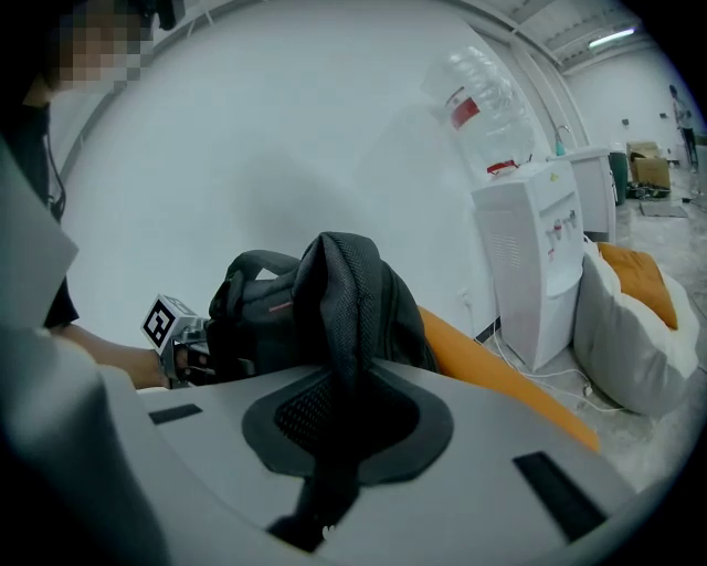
Along the viewing direction, how far away is the spot at (404, 230)? Report lengths in cm. Number only.
61
Give the depth of the spot at (409, 270) relative to the camera. Report lengths in cm. Number only.
64
depth of the spot at (488, 335) relative to the spot at (343, 149), how much more
Report lengths in cm. Number only.
27
How far from the camera would you say the spot at (382, 124) is? Report lengths in cm. Number only.
51
